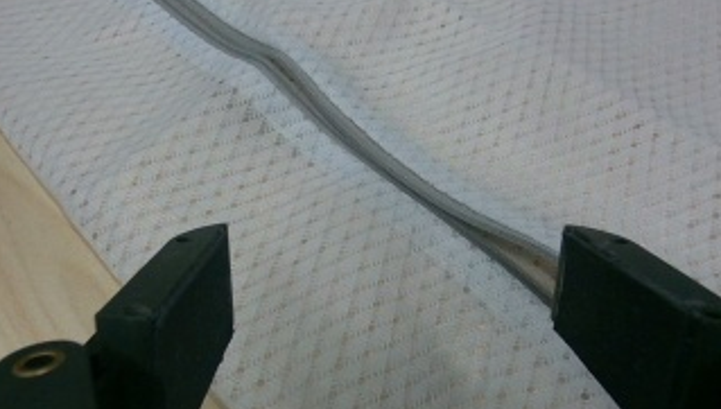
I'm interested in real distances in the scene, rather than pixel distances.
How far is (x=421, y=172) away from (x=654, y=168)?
7.6cm

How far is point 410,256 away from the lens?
146 mm

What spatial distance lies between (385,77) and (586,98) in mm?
72

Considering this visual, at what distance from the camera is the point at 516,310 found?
0.447ft

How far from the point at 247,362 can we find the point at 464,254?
69 millimetres

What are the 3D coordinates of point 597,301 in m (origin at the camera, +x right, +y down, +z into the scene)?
(0.041, 0.017, 0.085)

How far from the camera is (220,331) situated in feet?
0.298

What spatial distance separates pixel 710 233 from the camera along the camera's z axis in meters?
0.150

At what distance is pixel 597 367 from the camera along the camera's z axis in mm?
85

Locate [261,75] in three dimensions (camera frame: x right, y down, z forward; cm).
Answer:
(-3.7, -4.8, 18.3)

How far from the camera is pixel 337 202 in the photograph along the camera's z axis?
0.156 m

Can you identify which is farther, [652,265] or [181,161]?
[181,161]

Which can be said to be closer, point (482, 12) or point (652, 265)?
point (652, 265)

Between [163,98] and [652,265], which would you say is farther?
[163,98]

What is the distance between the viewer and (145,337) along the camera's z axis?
63 mm

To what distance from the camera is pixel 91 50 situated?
19.3cm

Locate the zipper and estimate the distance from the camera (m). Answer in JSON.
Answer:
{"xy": [380, 166], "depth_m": 0.163}

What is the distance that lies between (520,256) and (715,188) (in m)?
0.070

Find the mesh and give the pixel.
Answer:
(380, 292)
